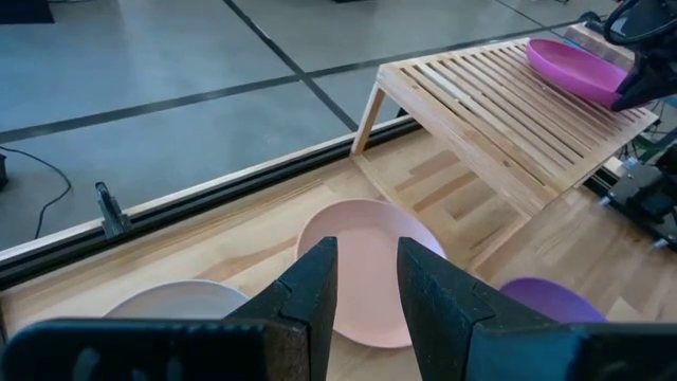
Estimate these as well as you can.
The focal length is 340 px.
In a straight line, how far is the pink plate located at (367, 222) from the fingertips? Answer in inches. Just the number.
14.8
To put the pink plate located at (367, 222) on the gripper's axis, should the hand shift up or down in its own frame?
down
